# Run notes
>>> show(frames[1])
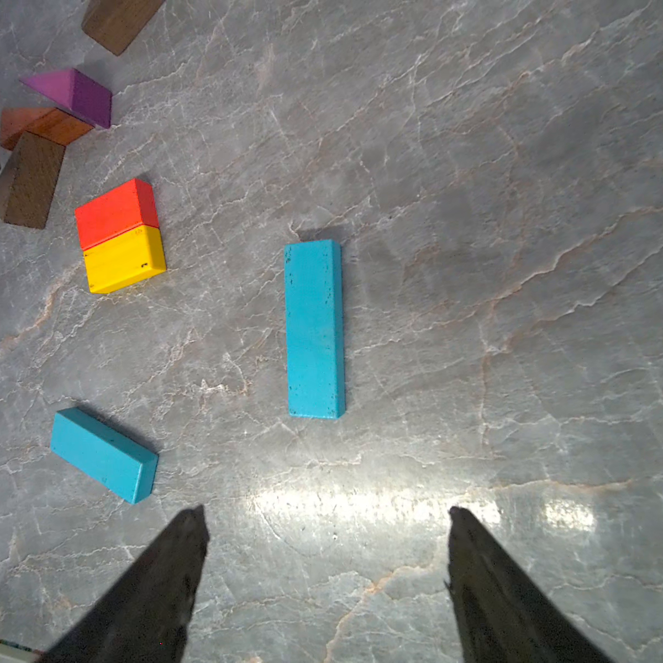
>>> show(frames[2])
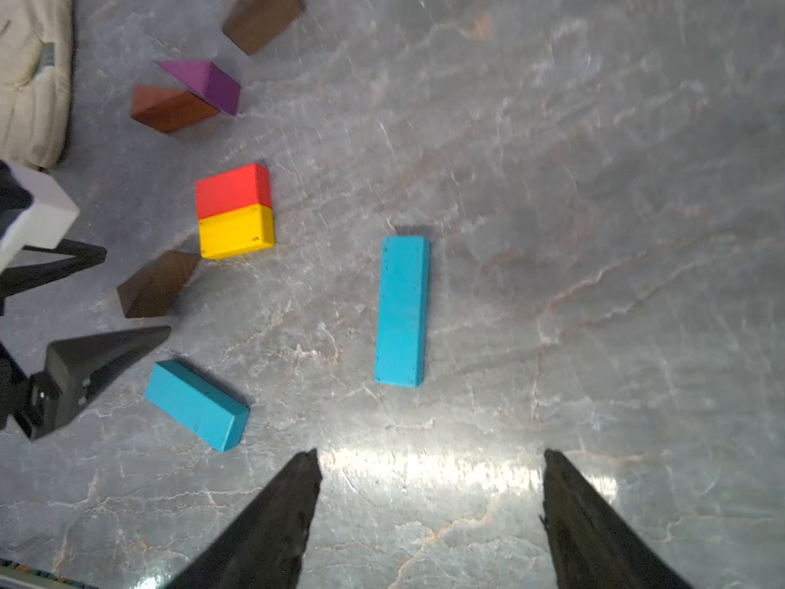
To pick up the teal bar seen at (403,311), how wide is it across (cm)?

3.2

